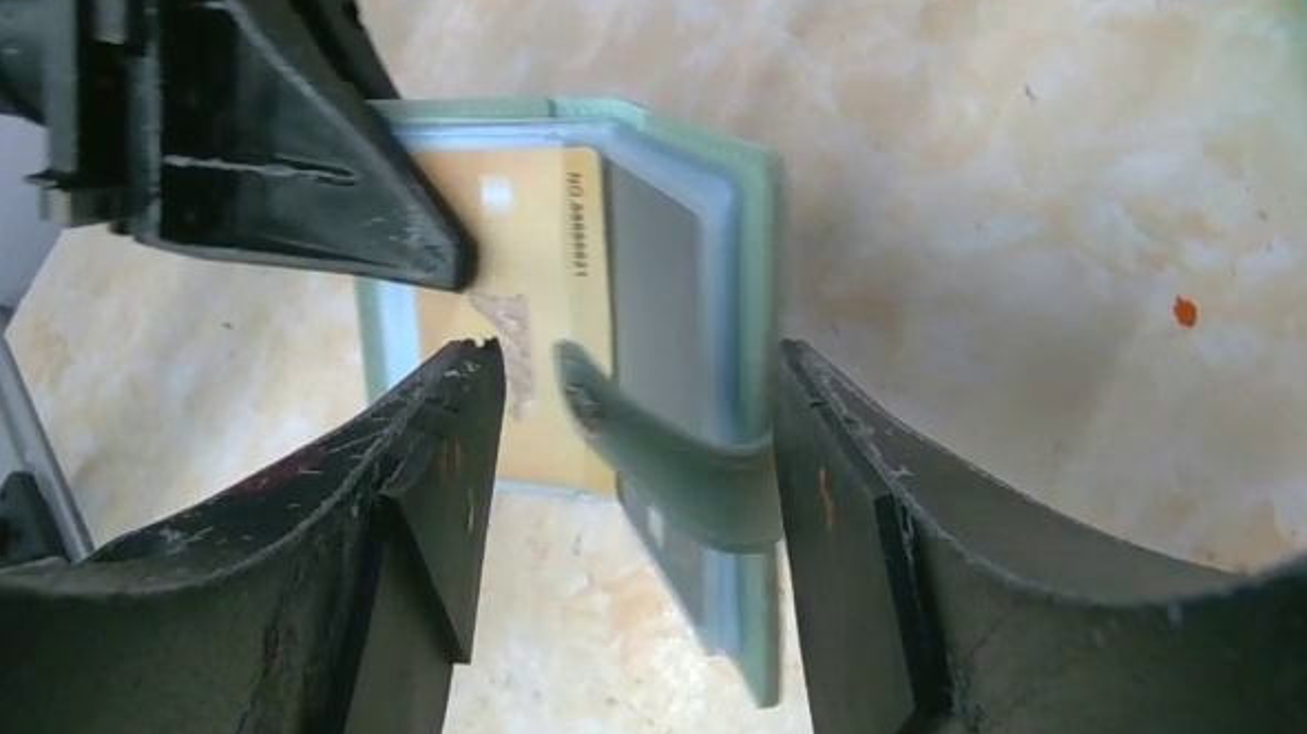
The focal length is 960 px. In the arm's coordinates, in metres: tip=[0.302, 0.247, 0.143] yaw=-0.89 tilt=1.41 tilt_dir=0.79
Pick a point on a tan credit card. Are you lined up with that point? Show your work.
Tan credit card: pixel (520, 195)
Spot straight below the gripper: (696, 395)
Offset right in the image ≈ -0.057 m
Offset up in the image ≈ 0.065 m
Image right, in the arm's axes = (cos(yaw), sin(yaw)) = (cos(-0.89), sin(-0.89)) = (0.629, -0.777)
Image up, in the arm's axes = (-sin(yaw), cos(yaw)) = (0.777, 0.629)
Move = offset right × image right + offset up × image up = -0.057 × (0.629, -0.777) + 0.065 × (0.777, 0.629) = (0.015, 0.085) m
Goal = tip + move = (0.302, 0.247) + (0.015, 0.085) = (0.317, 0.332) m
Length of the move = √(0.015² + 0.085²) = 0.086 m
Lined up (within 0.02 m)? 0.086 ≥ 0.02, so no
